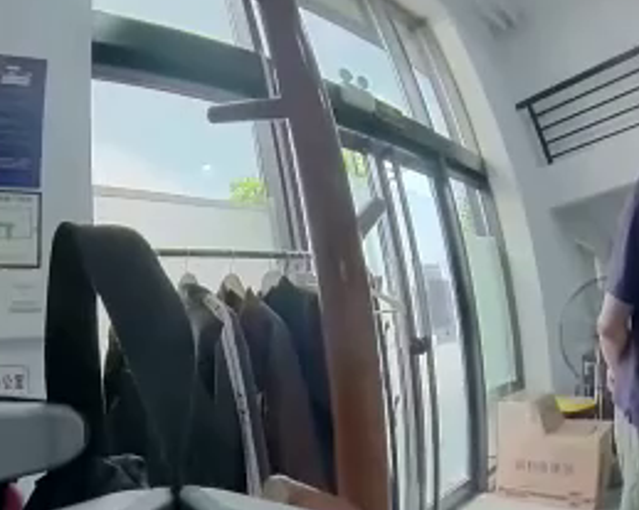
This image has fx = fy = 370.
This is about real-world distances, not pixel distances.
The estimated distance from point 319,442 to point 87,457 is 2.7 feet.
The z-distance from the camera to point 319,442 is 2.8 feet.
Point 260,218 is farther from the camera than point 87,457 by 5.3 feet.
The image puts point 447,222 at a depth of 9.5 feet.
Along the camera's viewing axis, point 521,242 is 11.3 feet out.
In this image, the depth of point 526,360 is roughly 10.8 feet.
